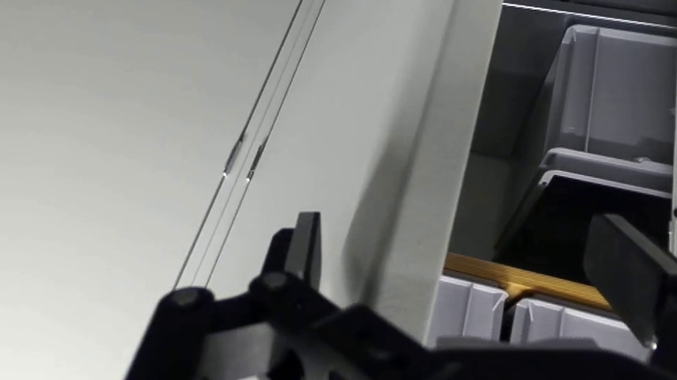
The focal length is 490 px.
<question>Measure how far the surface at (321, 3) and the surface at (54, 18) are from each other.
A: 27.2 cm
B: 52.8 cm</question>
<answer>B</answer>
<question>Measure how far the surface at (278, 28) and the surface at (540, 214) are from each other.
A: 59.5 cm
B: 127.9 cm</question>
<answer>A</answer>
<question>Measure how far the surface at (312, 117) and the surface at (262, 93) are from each other.
A: 21.1 cm
B: 5.6 cm
C: 2.9 cm
D: 10.9 cm</question>
<answer>D</answer>
<question>Can you tell how far the surface at (540, 214) is from the camera?
A: 211.9 cm
B: 325.9 cm
C: 89.5 cm
D: 137.7 cm</question>
<answer>C</answer>
<question>Work out how far the surface at (262, 93) is from the camera's viewpoint.
A: 84.0 cm
B: 306.2 cm
C: 199.0 cm
D: 129.3 cm</question>
<answer>A</answer>
